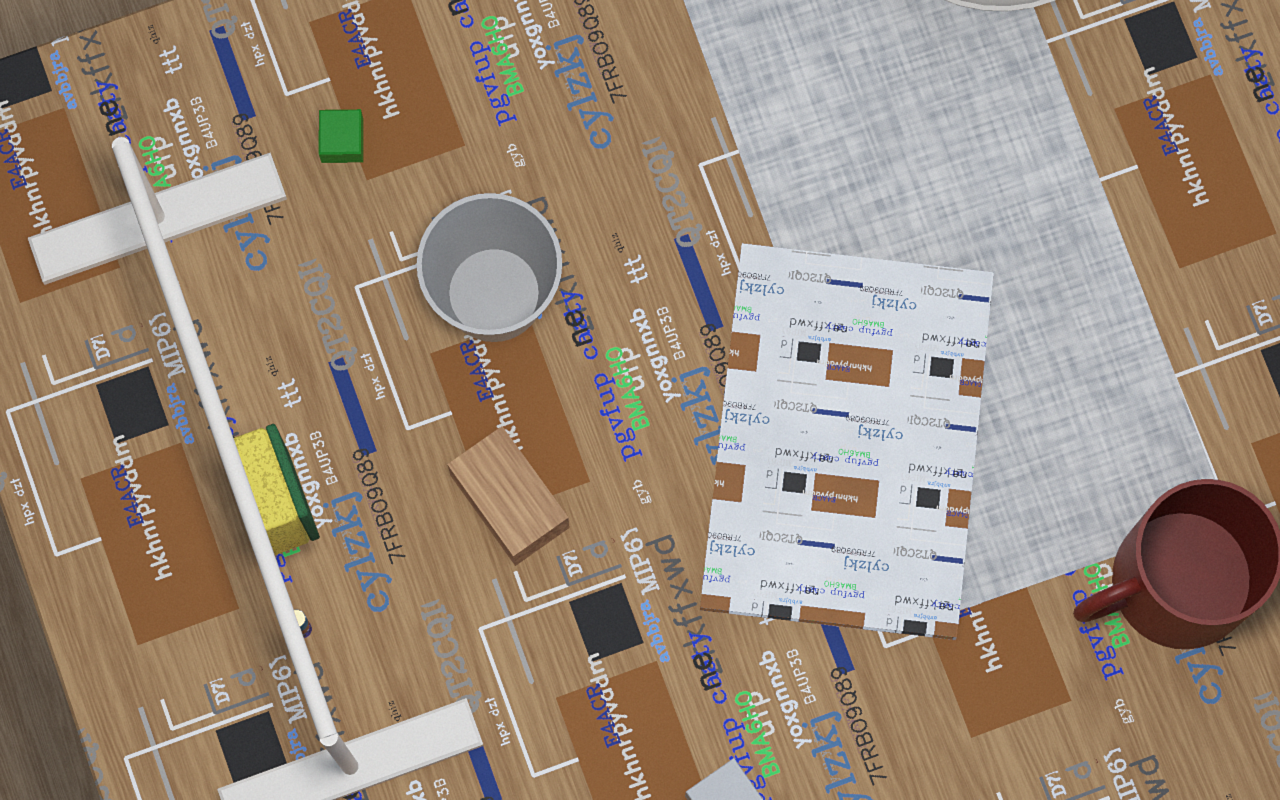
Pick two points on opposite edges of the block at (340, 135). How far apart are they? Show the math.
True size ≈ 3.3 cm
Edges: (340, 110), (340, 162)
Apparent size = 162 - 110 = 52 px
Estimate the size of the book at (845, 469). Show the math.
True size ≈ 23.1 cm
Edges: (828, 624), (870, 258)
Apparent size = sqrt((870 - 828)^2 + (624 - 258)^2) = 368 px
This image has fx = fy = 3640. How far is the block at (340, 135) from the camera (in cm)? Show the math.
Depth = focal length * true size / apparent size = 3640 * 3.3 / 52 = 231.0 cm
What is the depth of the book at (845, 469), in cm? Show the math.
Depth = focal length * true size / apparent size = 3640 * 23.1 / 368 = 228.5 cm
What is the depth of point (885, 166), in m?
2.289
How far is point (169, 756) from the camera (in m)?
2.213
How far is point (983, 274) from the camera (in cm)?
226.2
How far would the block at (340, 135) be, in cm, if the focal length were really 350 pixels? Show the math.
Depth = focal length * true size / apparent size = 350 * 3.3 / 52 = 22.2 cm
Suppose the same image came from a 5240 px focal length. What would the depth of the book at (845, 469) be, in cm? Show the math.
Depth = focal length * true size / apparent size = 5240 * 23.1 / 368 = 328.9 cm
